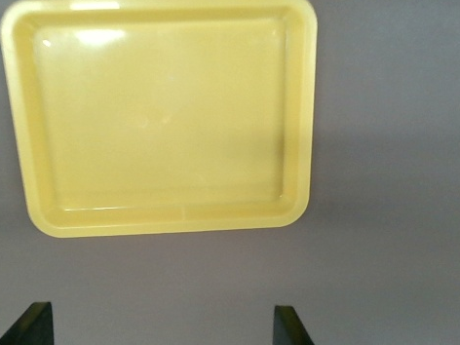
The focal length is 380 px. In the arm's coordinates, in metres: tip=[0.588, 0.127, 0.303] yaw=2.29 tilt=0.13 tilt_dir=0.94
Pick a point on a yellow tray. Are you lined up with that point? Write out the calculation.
Yellow tray: at (162, 125)
Spot straight below the gripper: (172, 164)
Gap right in the picture: about -0.012 m
Gap up in the picture: about 0.048 m
Picture right, in the arm's axes = (cos(yaw), sin(yaw)) = (cos(2.29), sin(2.29)) = (-0.659, 0.752)
Picture up, in the arm's axes = (-sin(yaw), cos(yaw)) = (-0.752, -0.659)
Move = gap right * picture right + gap up * picture up = -0.012 * (-0.659, 0.752) + 0.048 * (-0.752, -0.659) = (-0.028, -0.041) m
Goal = tip + move = (0.588, 0.127) + (-0.028, -0.041) = (0.560, 0.086) m
Length of the move = sqrt((-0.028)^2 + (-0.041)^2) = 0.050 m
Lined up (within 0.02 m)? 0.050 >= 0.02, so no
